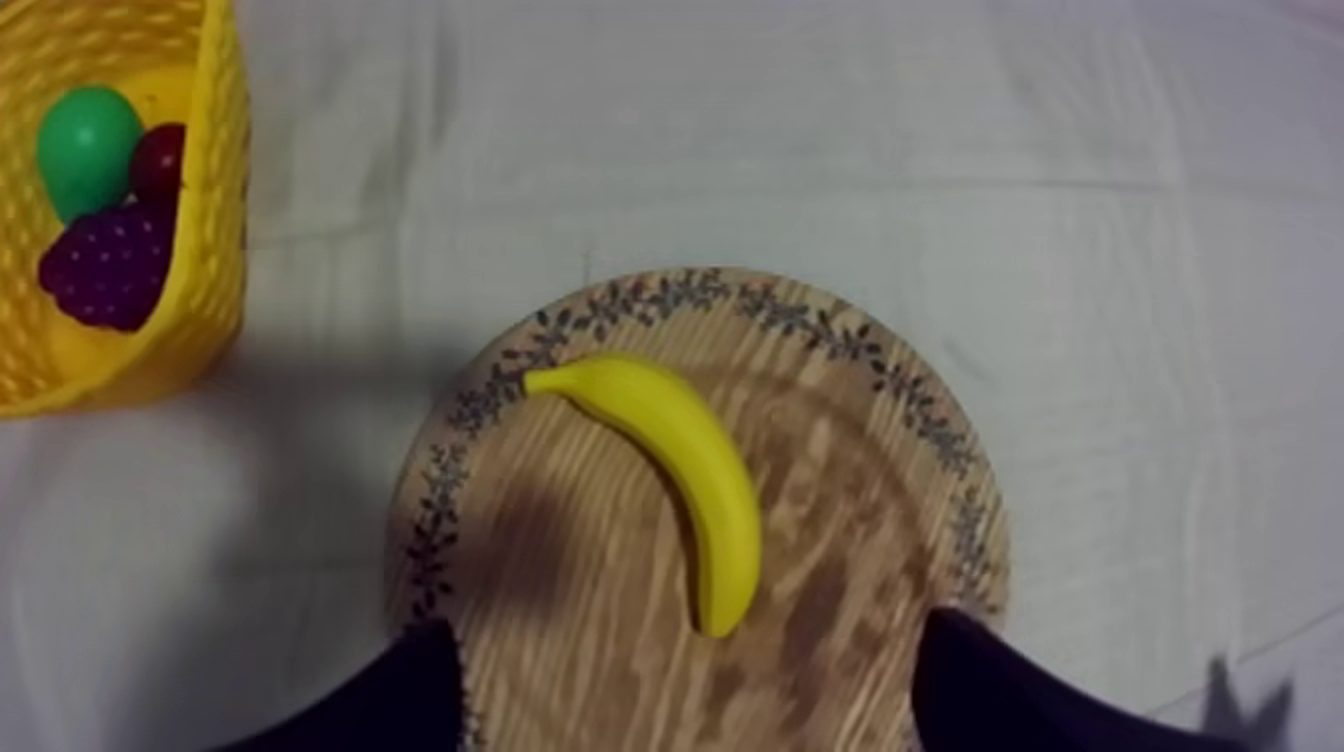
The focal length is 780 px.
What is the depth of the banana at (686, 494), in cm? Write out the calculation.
True size ≈ 14.5 cm
Opposite edges: (589, 359), (755, 589)
Size in pixels = √((755 - 589)² + (589 - 359)²) = 284 px
Depth = focal length × true size / size in pixels = 780 × 14.5 / 284 = 39.8 cm
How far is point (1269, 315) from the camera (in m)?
0.471
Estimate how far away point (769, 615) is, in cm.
39.9
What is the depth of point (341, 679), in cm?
36.9
